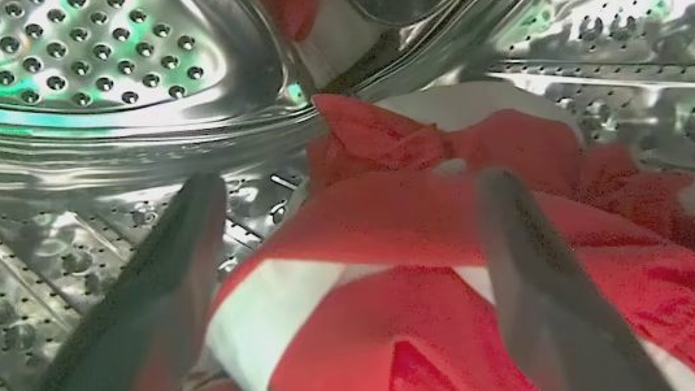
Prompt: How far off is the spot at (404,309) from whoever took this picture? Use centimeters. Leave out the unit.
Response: 15.3

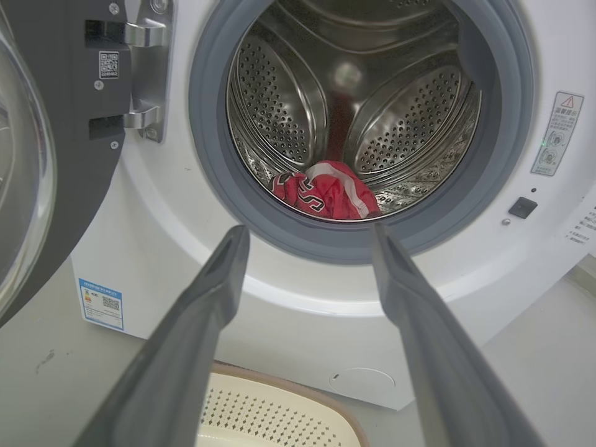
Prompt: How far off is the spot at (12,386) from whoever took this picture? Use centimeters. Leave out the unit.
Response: 45.9

